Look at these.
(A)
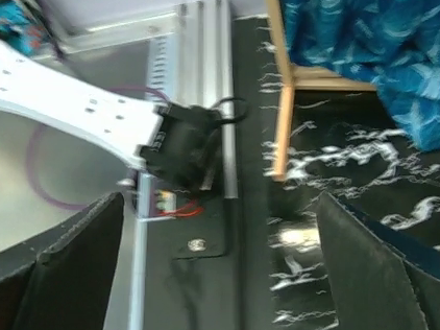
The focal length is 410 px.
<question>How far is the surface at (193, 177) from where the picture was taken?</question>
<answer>The depth is 0.412 meters.</answer>
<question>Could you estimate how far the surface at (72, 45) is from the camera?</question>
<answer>0.691 meters, roughly.</answer>
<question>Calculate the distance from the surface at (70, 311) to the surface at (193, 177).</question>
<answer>About 0.313 meters, straight-line.</answer>
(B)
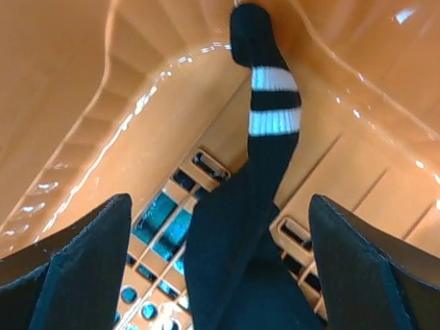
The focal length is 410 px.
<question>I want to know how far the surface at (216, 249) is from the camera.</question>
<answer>Around 0.224 meters.</answer>
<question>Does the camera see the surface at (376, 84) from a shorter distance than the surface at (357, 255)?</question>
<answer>No</answer>
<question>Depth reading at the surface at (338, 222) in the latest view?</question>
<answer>I'd estimate 0.113 meters.</answer>
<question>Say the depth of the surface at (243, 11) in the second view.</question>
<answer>It's roughly 0.178 meters from the lens.</answer>
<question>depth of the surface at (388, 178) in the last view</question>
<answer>Estimated at 0.232 meters.</answer>
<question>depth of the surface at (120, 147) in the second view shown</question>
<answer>Its depth is about 0.240 meters.</answer>
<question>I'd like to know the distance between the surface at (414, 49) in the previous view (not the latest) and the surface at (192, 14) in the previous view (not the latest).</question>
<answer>My estimate is 0.354 meters.</answer>
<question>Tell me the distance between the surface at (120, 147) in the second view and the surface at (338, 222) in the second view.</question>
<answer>Best guess: 0.159 meters.</answer>
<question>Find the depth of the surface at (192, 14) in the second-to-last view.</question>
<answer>About 0.652 meters from the camera.</answer>
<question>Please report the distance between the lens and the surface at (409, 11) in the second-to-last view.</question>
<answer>About 0.371 meters from the camera.</answer>
